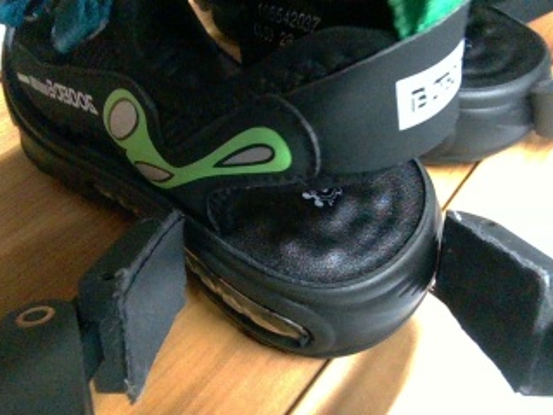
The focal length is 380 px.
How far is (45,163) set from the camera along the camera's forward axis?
0.433 ft

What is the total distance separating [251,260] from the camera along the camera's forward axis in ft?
0.316

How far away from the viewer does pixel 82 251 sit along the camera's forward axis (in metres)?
0.129

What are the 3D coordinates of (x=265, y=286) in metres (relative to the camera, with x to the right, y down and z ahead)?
(-0.003, 0.020, 0.095)

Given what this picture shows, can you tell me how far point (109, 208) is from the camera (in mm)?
138

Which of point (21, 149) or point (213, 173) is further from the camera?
point (21, 149)

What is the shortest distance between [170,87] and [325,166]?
4.1 cm

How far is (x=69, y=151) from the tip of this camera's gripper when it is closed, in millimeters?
79

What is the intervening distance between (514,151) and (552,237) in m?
0.039

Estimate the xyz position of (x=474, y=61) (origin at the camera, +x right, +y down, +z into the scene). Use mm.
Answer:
(72, -53, 136)

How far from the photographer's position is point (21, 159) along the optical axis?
15.0 centimetres

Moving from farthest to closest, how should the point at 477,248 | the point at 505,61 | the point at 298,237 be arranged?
the point at 505,61
the point at 298,237
the point at 477,248

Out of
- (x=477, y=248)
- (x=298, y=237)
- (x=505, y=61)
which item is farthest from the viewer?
(x=505, y=61)

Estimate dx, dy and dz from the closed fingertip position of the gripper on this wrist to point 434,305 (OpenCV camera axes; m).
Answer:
(0.042, 0.025, 0.009)

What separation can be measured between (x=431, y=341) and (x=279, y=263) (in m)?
0.060

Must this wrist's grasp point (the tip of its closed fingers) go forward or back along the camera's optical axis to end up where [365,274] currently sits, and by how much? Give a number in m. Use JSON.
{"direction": "back", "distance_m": 0.020}

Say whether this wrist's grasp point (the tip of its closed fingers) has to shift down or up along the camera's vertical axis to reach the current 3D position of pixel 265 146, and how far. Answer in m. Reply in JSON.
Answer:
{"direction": "up", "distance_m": 0.020}

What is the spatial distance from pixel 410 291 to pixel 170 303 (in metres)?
0.057

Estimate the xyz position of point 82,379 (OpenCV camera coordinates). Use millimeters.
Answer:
(-26, 23, 50)

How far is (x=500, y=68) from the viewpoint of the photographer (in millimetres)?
132

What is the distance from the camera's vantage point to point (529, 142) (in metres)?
0.159

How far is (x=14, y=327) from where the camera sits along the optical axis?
59 mm

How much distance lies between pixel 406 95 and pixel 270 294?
0.187 ft

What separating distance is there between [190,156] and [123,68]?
2.8 cm

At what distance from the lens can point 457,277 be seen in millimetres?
86

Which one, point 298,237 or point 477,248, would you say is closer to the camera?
point 477,248
